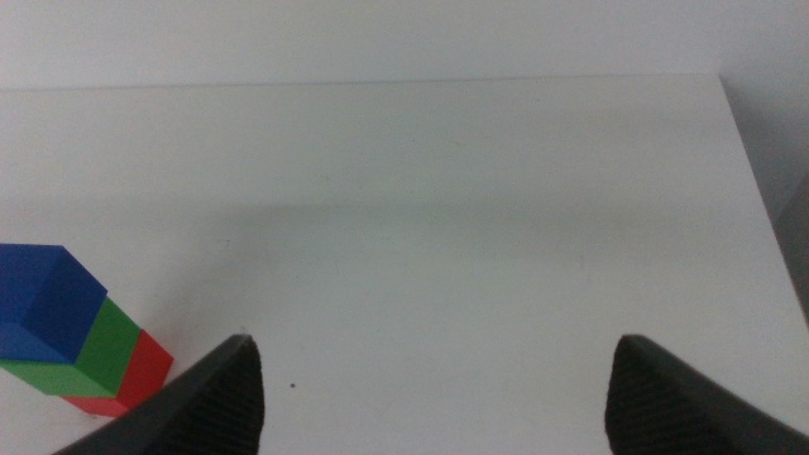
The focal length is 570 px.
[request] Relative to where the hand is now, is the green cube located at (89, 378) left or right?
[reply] left
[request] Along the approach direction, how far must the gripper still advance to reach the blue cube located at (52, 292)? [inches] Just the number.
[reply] 7.0
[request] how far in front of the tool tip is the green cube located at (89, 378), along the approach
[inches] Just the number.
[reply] 7.1
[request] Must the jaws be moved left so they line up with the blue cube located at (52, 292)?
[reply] Yes
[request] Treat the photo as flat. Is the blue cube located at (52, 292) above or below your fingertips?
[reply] Above
